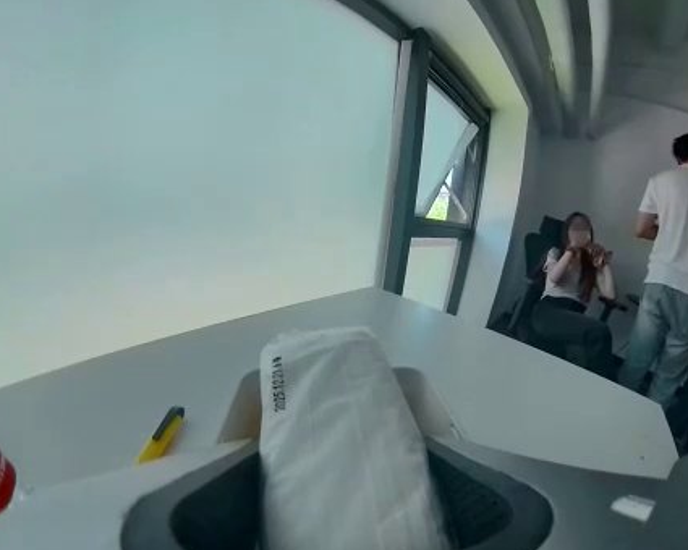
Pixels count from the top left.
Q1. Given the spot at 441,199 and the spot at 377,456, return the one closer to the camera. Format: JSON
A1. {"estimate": "spot at 377,456"}

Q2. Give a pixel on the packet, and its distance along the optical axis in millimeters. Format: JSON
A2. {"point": [342, 453], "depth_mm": 59}

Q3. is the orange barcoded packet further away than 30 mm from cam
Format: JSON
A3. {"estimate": null}

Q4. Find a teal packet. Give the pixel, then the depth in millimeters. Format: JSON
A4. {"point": null, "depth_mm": null}

